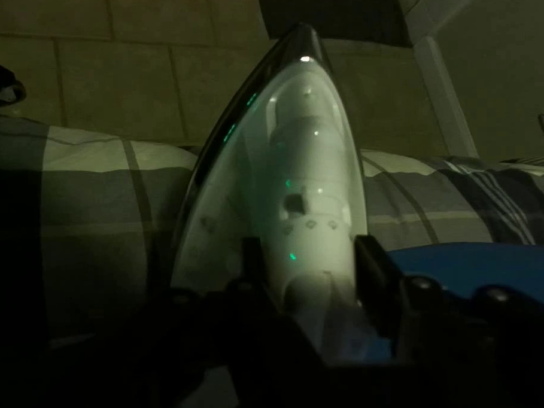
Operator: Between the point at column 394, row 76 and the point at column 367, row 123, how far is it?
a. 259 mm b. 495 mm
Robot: a.
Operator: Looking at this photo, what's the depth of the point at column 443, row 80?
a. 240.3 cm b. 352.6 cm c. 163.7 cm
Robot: c.
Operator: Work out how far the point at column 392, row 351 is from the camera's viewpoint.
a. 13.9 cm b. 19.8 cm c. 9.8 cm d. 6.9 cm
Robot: a.
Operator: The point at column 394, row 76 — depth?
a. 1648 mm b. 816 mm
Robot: a.
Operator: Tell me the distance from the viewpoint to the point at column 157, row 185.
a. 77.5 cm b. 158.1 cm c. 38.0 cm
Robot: c.
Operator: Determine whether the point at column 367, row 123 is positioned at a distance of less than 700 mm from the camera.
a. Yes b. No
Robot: b.
